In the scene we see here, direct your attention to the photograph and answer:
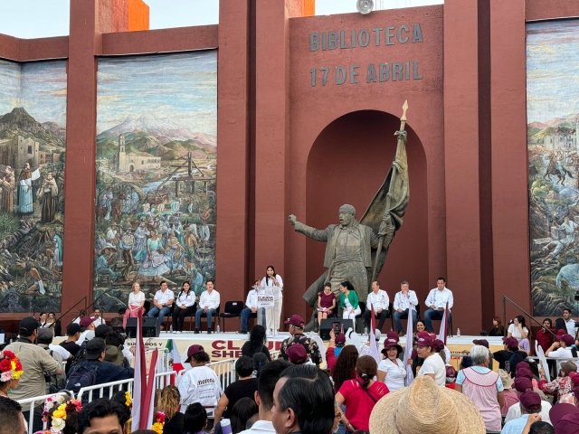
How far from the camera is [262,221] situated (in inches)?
727

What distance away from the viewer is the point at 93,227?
64.3 feet

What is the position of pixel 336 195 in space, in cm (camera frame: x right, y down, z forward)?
(111, -51, 1994)

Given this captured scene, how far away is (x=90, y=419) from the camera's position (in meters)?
3.78

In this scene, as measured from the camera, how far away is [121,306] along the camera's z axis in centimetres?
1916

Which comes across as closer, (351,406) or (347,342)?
(351,406)

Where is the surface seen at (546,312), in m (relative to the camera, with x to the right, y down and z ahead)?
(5.24, 1.94, 16.98)

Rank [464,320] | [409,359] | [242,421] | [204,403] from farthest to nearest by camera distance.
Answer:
[464,320] → [409,359] → [204,403] → [242,421]

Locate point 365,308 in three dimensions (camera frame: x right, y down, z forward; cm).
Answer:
(140, 168, 1527)

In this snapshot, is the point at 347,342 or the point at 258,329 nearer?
the point at 258,329

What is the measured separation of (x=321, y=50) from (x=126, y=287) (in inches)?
278

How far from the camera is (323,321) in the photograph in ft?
42.7

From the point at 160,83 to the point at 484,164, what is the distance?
771 cm

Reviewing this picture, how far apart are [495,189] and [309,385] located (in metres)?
15.1

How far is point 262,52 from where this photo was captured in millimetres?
18859

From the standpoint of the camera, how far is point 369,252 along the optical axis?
15836 millimetres

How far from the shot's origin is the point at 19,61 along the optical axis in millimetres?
20422

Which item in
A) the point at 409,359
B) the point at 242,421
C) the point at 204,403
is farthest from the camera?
the point at 409,359

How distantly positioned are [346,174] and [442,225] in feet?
9.78

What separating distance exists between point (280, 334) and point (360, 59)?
686cm

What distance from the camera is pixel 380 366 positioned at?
7.46 m

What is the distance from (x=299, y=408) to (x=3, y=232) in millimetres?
18271

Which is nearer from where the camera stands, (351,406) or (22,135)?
(351,406)
